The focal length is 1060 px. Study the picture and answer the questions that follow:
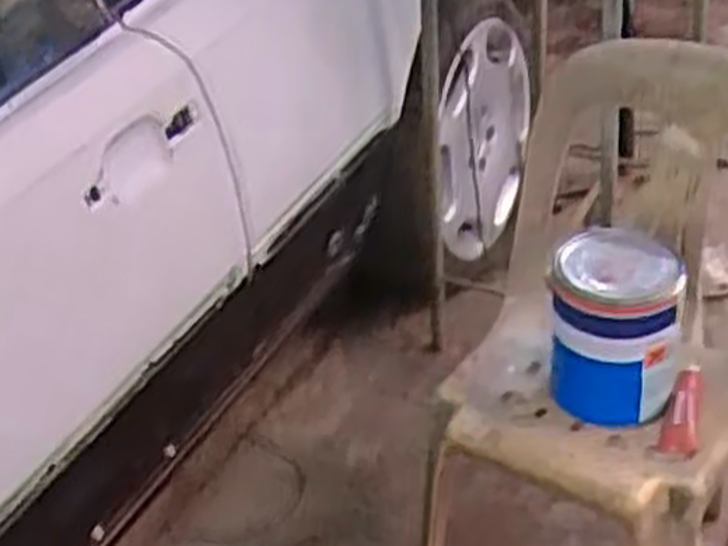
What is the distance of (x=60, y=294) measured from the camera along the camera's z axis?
1155mm

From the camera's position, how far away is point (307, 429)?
177.7cm

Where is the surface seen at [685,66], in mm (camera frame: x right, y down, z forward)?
(417, -268, 1390)

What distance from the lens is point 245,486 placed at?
1686mm

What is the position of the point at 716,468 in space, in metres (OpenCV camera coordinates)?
(0.422, 0.234, 1.269)

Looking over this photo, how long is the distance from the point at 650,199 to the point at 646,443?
100.2 centimetres

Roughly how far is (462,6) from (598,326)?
852mm

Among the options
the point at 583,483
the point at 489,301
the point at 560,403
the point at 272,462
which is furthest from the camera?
the point at 489,301

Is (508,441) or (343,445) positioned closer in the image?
(508,441)

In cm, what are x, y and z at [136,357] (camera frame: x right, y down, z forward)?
(-26.5, 9.9, 123.1)

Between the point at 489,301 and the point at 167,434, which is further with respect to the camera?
the point at 489,301

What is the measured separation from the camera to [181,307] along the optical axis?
130.8 centimetres

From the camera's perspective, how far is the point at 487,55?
2059mm

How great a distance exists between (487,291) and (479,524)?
0.449 meters

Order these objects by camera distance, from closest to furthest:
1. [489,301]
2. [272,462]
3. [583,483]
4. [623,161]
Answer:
[583,483] → [272,462] → [489,301] → [623,161]

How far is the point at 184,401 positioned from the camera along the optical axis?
1.446 metres

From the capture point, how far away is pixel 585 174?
7.449 feet

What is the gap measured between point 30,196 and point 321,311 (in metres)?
0.788

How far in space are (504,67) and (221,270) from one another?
0.963 meters

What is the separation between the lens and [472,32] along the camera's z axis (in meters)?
1.975

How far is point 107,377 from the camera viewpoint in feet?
3.922

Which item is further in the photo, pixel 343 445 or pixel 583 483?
pixel 343 445

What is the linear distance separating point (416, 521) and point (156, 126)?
0.821m
